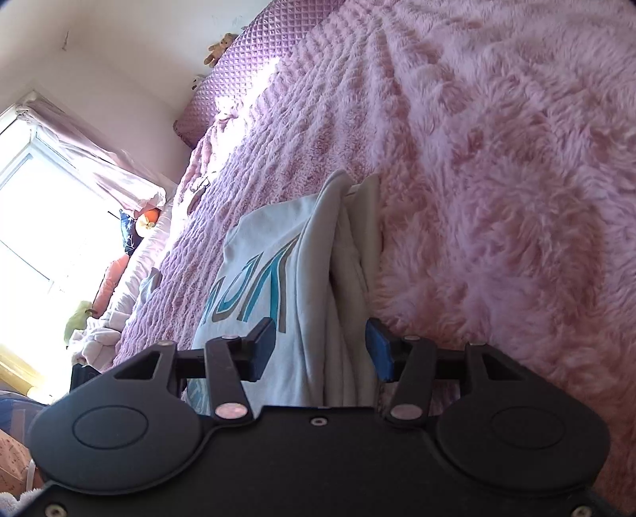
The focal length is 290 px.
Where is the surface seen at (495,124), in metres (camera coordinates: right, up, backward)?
(0.098, 0.073, -0.133)

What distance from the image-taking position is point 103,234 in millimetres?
2063

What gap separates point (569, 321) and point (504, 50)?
0.657ft

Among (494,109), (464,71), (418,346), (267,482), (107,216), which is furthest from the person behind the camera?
(107,216)

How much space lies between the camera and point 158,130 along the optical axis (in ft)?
6.536

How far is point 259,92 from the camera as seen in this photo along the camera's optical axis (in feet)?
5.208

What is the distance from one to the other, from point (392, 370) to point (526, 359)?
0.046 m

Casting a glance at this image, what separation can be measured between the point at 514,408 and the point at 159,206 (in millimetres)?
2087

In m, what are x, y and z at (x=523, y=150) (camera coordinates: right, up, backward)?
(0.098, 0.050, -0.112)

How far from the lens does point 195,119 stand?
202.1 cm

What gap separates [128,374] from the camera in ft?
0.217

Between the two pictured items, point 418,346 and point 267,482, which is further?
point 418,346

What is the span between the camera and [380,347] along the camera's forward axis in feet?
0.326

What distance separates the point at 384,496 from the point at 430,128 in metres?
0.218

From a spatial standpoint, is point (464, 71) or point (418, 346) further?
point (464, 71)

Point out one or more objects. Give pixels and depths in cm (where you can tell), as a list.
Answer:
- bright window (48, 223)
- pink blanket (497, 179): 11.8 cm
- purple quilted headboard (247, 68): 168.3 cm

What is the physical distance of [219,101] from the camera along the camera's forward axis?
1883 mm

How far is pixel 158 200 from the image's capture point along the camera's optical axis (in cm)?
175.1
